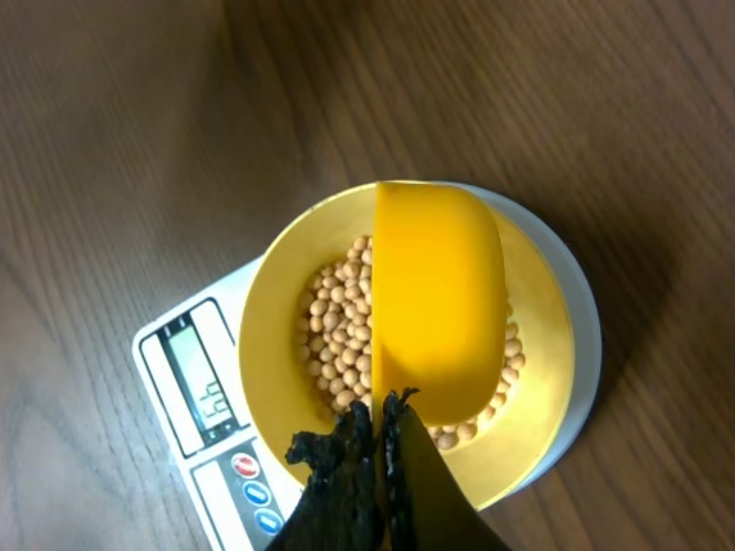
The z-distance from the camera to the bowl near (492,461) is 18 cm.
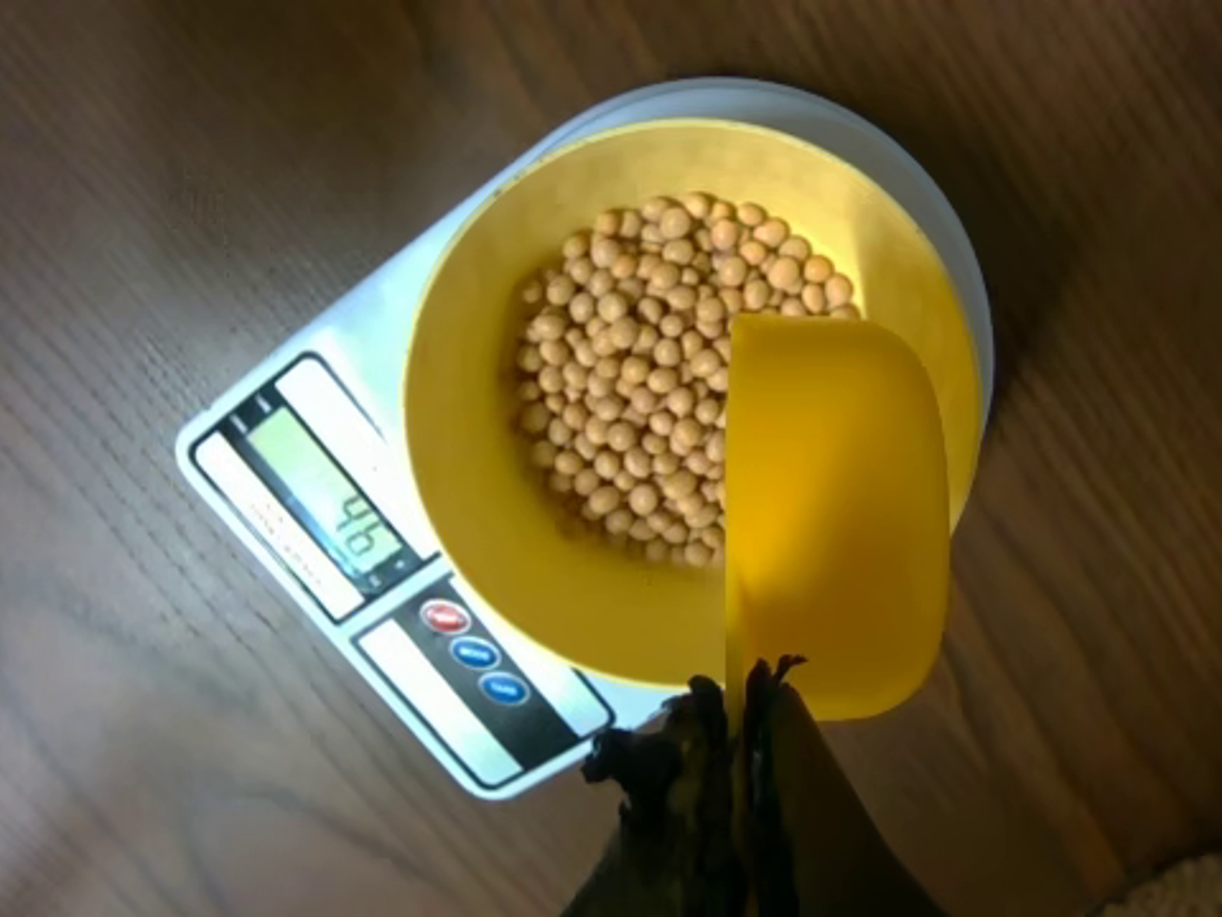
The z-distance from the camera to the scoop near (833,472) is 12 cm.
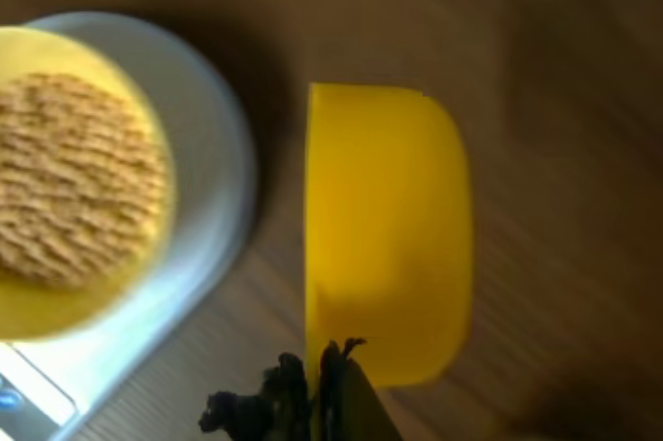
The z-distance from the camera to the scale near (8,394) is 30 cm.
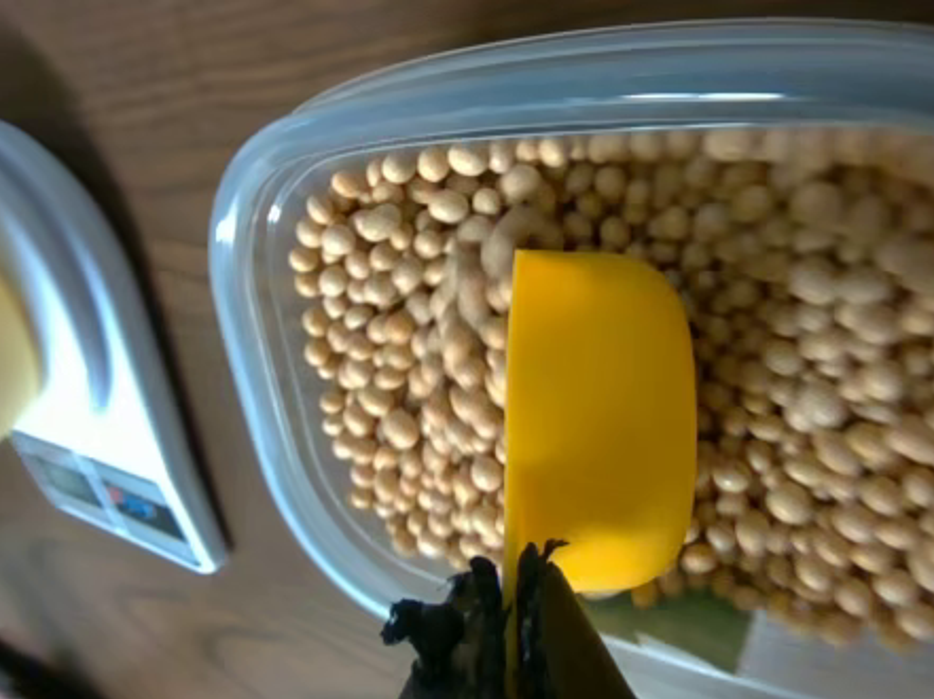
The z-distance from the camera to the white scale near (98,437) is 33 cm.
